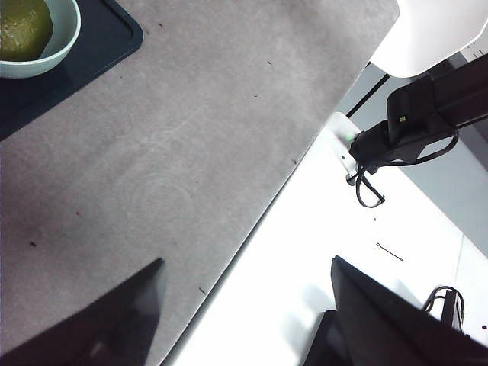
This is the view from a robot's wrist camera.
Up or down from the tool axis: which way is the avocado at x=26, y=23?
Up.
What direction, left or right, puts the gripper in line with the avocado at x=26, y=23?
Left.
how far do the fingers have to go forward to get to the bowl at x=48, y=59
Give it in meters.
About 0.215 meters.
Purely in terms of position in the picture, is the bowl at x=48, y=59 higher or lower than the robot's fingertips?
Higher.
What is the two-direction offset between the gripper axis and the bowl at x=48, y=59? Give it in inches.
Left 6.9 inches, then up 2.6 inches.
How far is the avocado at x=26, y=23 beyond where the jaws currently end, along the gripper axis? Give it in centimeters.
About 22.6 centimeters.
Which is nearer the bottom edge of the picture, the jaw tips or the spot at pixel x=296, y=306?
The spot at pixel x=296, y=306.
